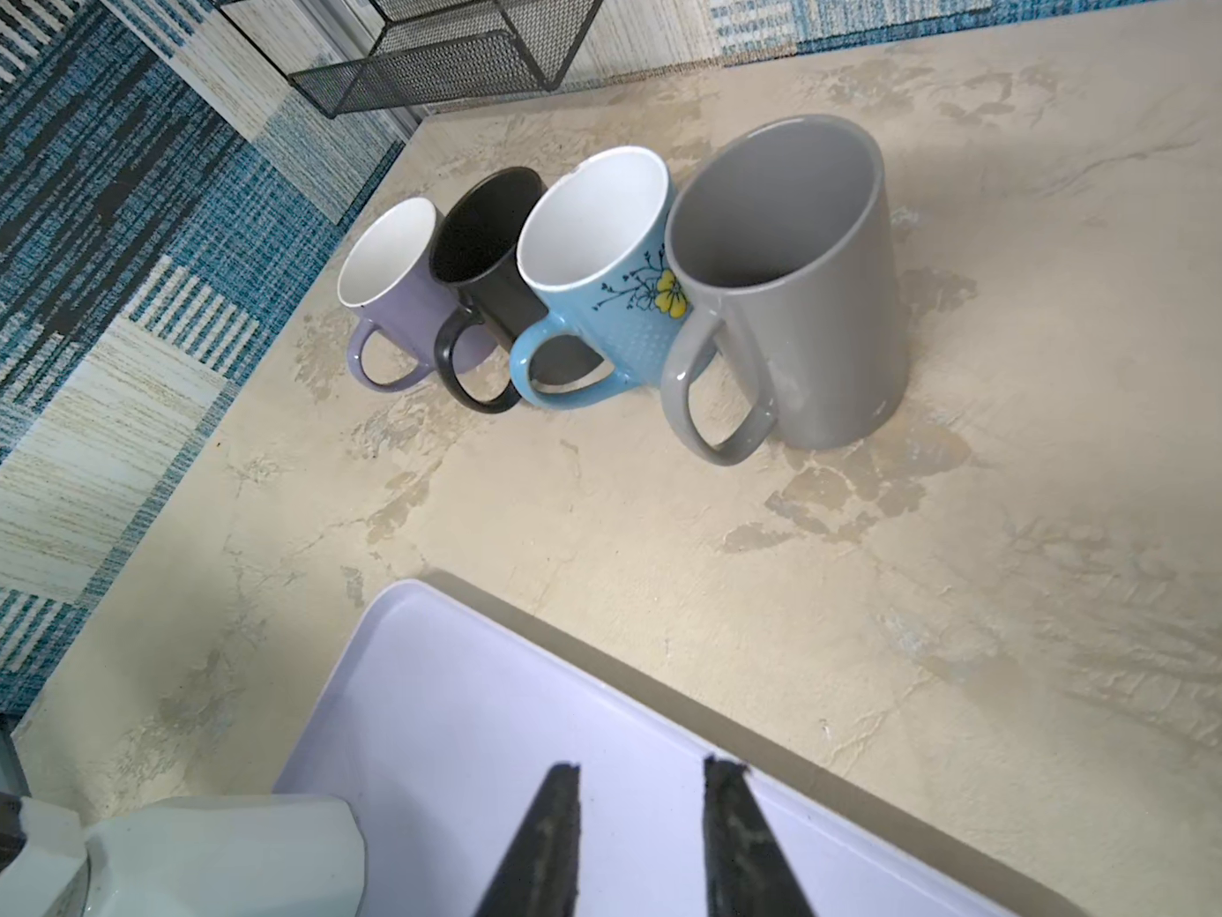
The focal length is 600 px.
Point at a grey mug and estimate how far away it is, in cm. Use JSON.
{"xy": [778, 219], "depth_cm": 26.1}
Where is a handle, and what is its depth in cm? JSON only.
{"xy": [689, 351], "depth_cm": 22.5}
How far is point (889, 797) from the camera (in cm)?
22.0
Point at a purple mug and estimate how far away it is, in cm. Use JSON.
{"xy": [401, 303], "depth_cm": 38.6}
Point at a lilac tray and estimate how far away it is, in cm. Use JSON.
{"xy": [449, 715], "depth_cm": 31.9}
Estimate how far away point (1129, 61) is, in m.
0.31
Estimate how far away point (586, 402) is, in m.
0.32
